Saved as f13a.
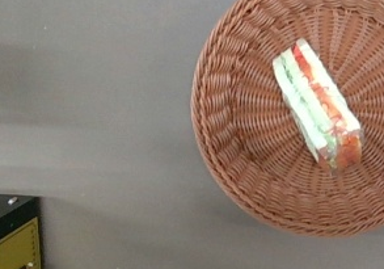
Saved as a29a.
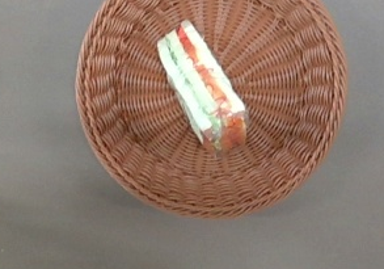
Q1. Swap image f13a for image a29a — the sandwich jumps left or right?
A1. left

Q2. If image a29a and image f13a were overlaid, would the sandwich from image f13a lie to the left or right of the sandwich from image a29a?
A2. right

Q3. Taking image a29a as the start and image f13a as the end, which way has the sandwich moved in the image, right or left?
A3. right

